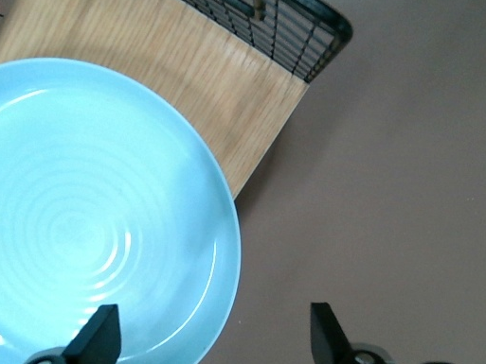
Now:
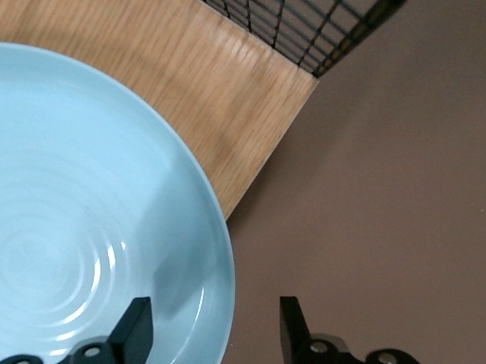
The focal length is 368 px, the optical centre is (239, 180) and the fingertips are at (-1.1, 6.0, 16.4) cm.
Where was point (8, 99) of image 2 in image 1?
[57, 102]
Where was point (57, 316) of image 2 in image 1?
[95, 279]
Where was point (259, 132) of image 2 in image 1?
[260, 128]
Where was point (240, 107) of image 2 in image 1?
[244, 107]
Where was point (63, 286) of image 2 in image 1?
[100, 255]
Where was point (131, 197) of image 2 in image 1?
[156, 181]
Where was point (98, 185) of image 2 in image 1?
[129, 171]
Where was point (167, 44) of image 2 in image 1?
[185, 56]
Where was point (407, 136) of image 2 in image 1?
[401, 132]
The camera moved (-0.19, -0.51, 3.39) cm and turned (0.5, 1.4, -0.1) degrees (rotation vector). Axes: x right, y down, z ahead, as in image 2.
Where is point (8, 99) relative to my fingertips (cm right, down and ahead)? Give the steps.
In image 1: (57, 102)
Lens distortion: small
Corrected for the turn = (57, 102) rotated by (-0.5, -1.4, 0.1) degrees = (46, 104)
Parallax in x = 46 - 8 = 38 px
Pixels from centre = 46 - 239 = -193 px
Depth = (focal length * move right - pixels from centre * move ahead) / parallax = (368 * (-0.19) - (-193) * 3.39) / 38 = (-69.92 - (-654.27)) / 38 = 584.35 / 38 = 15.4 cm
Right of the camera = (x - centre x) * depth / focal length = (8 - 239) * 15.4 / 368 = -9.7 cm
Down from the camera = (y - centre y) * depth / focal length = (99 - 180) * 15.4 / 368 = -3.4 cm
From the fingertips = (right, down, depth) - fingertips = (-9.7, -3.4, 15.4) - (-1.1, 6.0, 16.4) = (-8.6, -9.4, -1.0) cm
Is that point where the fingertips would close? no
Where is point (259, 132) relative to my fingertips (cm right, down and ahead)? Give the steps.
In image 1: (260, 128)
Lens distortion: small
Corrected for the turn = (260, 128) rotated by (-0.5, -1.4, 0.1) degrees = (251, 131)
Parallax in x = 251 - 259 = -8 px, too small to triangulate
Estimated depth ~ 15.2 cm
Right of the camera = (x - centre x) * depth / focal length = (259 - 239) * 15.2 / 368 = 0.8 cm
Down from the camera = (y - centre y) * depth / focal length = (132 - 180) * 15.2 / 368 = -2.0 cm
From the fingertips = (right, down, depth) - fingertips = (0.8, -2.0, 15.2) - (-1.1, 6.0, 16.4) = (1.9, -8.0, -1.2) cm
Is that point where the fingertips would close? no
